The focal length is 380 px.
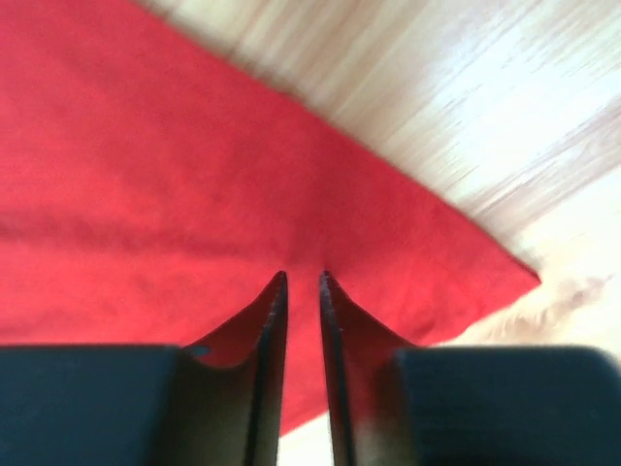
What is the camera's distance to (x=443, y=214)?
0.441 ft

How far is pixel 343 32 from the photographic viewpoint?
11.0 centimetres

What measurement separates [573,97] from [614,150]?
0.023 metres

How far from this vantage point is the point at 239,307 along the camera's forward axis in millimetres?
181

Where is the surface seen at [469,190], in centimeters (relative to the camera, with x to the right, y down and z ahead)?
(5.6, -1.4, 12.9)

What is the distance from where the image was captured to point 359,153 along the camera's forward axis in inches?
5.05

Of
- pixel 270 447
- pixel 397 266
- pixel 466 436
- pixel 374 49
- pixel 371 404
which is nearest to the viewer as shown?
pixel 466 436

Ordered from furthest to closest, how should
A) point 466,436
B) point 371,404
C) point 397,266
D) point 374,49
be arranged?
1. point 397,266
2. point 374,49
3. point 371,404
4. point 466,436

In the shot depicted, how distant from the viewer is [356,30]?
11.0 centimetres

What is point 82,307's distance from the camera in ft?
0.641

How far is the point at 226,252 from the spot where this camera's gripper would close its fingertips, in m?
0.036

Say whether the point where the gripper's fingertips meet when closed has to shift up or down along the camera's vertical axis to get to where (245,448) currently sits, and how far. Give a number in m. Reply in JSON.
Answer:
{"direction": "down", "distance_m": 0.019}

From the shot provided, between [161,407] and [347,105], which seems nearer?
[161,407]

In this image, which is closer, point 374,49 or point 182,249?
point 374,49

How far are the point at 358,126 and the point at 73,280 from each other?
0.518ft

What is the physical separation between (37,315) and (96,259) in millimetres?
64

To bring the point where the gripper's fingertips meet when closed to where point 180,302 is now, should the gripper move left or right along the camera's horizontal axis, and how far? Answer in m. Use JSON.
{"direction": "left", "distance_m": 0.060}

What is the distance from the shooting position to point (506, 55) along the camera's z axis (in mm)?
107

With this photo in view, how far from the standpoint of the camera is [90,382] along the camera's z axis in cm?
3.2

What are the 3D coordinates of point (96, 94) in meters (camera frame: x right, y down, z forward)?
(-0.074, -0.048, 0.131)

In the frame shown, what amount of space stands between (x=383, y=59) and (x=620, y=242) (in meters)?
0.105

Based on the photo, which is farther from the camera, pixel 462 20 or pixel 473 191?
pixel 473 191

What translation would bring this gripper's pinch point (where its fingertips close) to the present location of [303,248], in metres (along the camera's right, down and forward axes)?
(0.000, -0.014, 0.003)

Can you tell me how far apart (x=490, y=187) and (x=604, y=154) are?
34mm

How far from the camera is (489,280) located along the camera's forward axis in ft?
0.478

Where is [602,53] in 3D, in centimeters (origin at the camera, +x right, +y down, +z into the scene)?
(8.2, -4.9, 10.3)

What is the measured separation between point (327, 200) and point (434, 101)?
49mm
